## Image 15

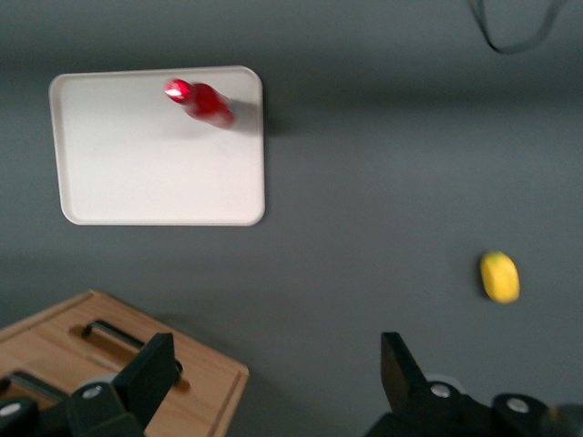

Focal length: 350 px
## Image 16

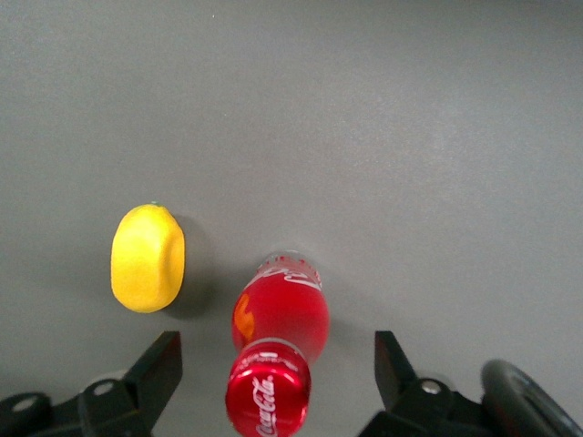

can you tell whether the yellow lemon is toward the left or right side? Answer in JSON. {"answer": "left"}
